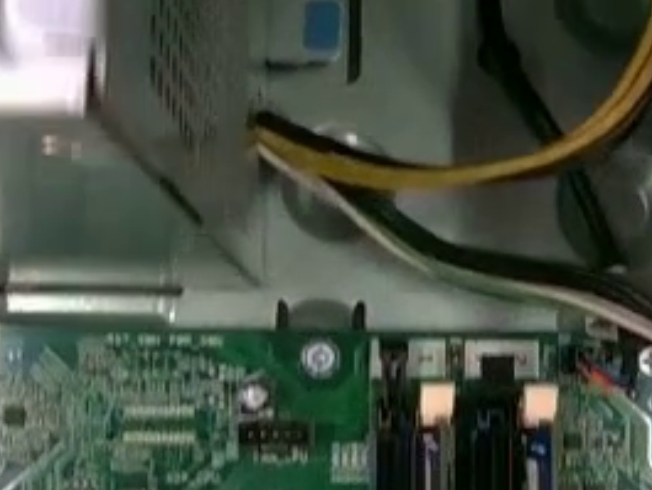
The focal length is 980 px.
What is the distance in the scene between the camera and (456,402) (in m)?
0.205

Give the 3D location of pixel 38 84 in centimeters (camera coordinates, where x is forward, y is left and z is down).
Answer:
(7.4, 2.1, -1.2)

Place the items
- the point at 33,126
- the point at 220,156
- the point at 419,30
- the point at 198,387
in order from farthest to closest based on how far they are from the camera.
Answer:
the point at 419,30, the point at 198,387, the point at 220,156, the point at 33,126

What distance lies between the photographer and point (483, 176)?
0.593 ft

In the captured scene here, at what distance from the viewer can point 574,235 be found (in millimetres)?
224

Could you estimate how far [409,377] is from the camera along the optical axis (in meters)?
0.209

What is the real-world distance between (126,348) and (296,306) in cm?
3.8

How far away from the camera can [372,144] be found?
229 mm

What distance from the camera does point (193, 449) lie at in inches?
8.24

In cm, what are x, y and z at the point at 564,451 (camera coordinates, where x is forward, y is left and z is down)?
(20.8, -5.2, 4.5)

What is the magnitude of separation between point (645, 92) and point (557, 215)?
0.063m

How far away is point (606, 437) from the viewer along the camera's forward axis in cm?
20.8

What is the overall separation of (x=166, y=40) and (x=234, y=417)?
0.122m

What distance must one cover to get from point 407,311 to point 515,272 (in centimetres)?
2.7

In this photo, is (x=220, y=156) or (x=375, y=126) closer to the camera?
(x=220, y=156)

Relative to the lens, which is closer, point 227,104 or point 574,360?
point 227,104

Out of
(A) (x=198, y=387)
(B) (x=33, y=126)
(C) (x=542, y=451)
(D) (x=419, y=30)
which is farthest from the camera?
(D) (x=419, y=30)

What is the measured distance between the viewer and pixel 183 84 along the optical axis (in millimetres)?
113

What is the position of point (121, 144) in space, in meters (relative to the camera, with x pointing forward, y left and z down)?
(0.085, 0.017, -0.008)

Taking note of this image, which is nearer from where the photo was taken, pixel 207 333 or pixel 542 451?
pixel 542 451

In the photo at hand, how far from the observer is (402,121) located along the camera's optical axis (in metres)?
0.229

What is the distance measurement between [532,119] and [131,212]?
13.0cm

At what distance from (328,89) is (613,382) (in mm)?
93
